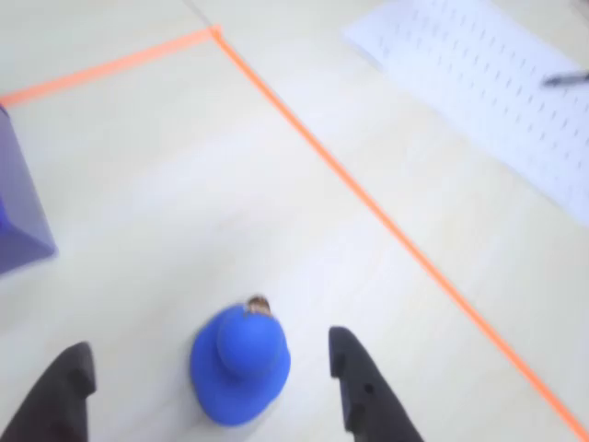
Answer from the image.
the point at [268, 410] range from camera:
18 cm
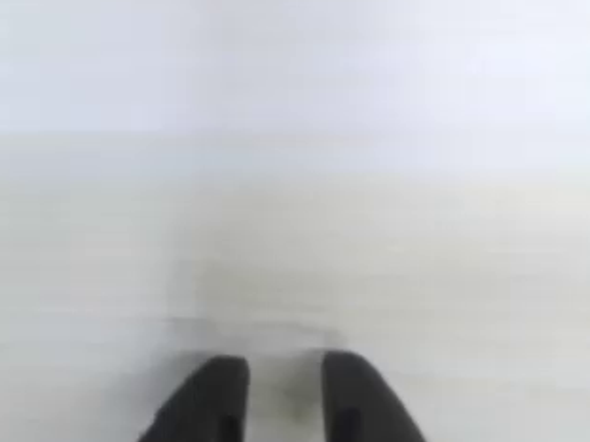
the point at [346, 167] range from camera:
13 cm
